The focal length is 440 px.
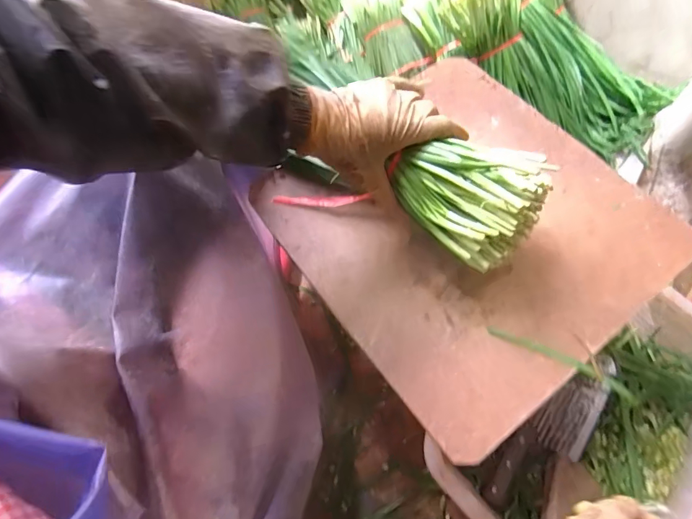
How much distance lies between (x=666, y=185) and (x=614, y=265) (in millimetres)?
462

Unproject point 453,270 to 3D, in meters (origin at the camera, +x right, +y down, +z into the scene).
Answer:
(0.119, 0.013, 0.481)

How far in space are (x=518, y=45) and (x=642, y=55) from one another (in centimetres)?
28.1

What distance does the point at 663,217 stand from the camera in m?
0.495

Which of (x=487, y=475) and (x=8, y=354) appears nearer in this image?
(x=8, y=354)

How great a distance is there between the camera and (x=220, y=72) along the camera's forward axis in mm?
315

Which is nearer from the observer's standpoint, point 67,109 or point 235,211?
point 67,109

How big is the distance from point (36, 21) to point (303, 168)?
33.0 centimetres

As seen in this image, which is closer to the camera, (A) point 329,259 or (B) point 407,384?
(B) point 407,384

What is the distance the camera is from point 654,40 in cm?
80.3

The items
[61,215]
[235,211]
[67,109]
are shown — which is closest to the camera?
[67,109]

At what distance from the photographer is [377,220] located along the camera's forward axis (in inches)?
20.46

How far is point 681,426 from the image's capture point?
62.7 centimetres

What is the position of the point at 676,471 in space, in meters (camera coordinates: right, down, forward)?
(0.450, 0.289, 0.583)

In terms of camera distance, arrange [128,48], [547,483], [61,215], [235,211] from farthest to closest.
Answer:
[547,483] > [235,211] > [61,215] > [128,48]

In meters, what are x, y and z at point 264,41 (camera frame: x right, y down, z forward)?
(-0.057, -0.154, 0.310)

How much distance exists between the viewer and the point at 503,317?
17.77 inches

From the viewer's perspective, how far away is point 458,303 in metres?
0.464

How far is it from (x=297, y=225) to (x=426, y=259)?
6.33 inches

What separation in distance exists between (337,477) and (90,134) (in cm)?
60.9

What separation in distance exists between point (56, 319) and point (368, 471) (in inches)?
20.10

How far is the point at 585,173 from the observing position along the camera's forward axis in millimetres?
528

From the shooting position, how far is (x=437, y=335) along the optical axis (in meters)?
0.451
